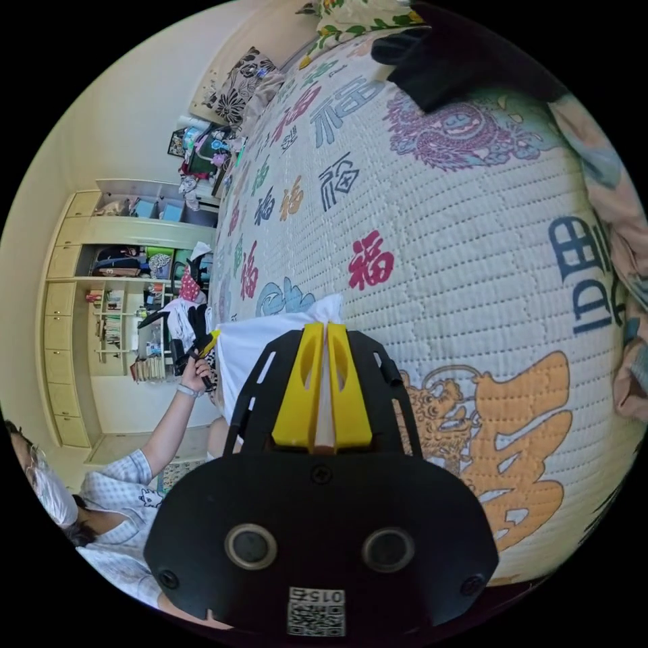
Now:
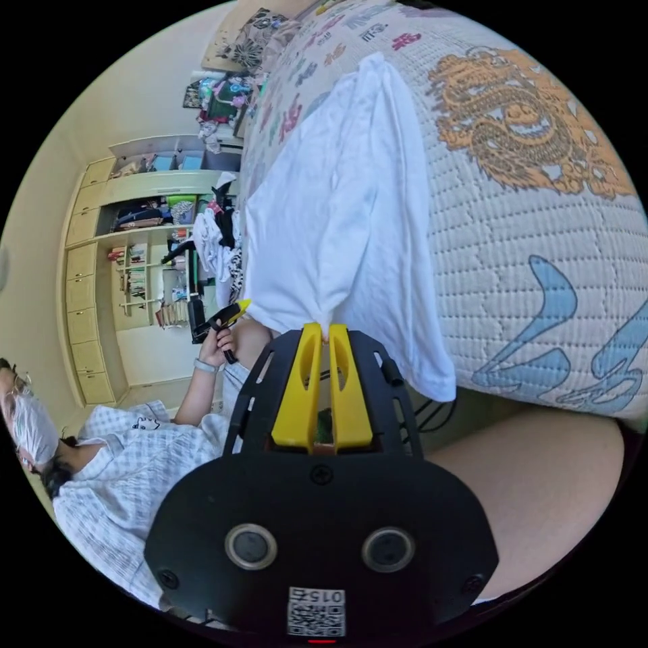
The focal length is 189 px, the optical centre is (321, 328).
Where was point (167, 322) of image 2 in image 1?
[141, 378]
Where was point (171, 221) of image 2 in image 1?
[149, 273]
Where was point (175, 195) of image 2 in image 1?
[154, 246]
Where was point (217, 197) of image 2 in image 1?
[191, 269]
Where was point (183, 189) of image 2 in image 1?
[161, 241]
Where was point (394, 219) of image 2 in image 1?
hidden
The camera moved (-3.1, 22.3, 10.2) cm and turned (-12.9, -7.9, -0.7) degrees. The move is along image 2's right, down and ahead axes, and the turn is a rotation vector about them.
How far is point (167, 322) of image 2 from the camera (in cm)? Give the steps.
In image 1: (141, 378)
Lens distortion: too large to triangulate
Estimated depth: about 177.1 cm
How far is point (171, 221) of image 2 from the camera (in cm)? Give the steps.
In image 1: (149, 273)
Lens distortion: too large to triangulate
Estimated depth: about 166.5 cm
